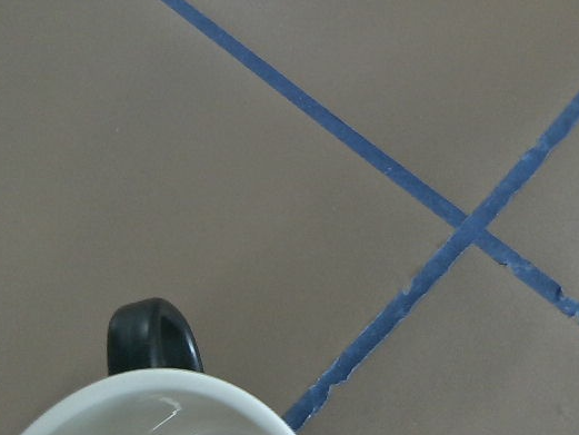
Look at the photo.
### How far back from the lens is the spot at pixel (540, 45)?
0.296m.

### Find the distance between the spot at pixel (478, 337) and the camera.
0.237m.

### What's the camera depth reading for the spot at pixel (300, 426)?
0.231m.

### Depth reading at the spot at pixel (109, 97)?
0.317m.

### the spot at pixel (317, 338) or the spot at pixel (58, 195) nearer to camera
The spot at pixel (317, 338).

### What distance separates the spot at pixel (109, 97) from the spot at pixel (226, 30)?
0.083m.

### Find the distance between the spot at pixel (226, 30) and the camera.
0.327m.

